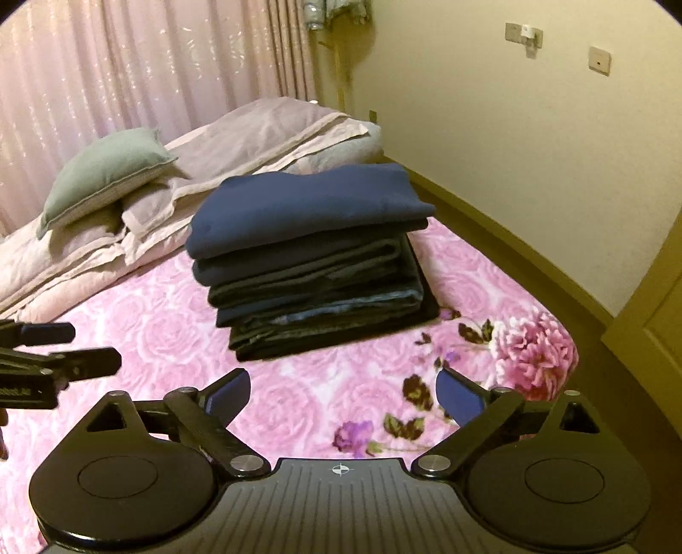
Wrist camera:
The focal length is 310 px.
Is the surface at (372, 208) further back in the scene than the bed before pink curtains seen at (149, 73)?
no

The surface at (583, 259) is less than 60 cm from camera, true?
no

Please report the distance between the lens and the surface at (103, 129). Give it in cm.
112.4 cm

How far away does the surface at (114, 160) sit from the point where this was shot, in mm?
597 mm

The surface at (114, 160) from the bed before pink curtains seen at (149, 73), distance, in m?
1.010 m

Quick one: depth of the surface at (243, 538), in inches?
1.5 in

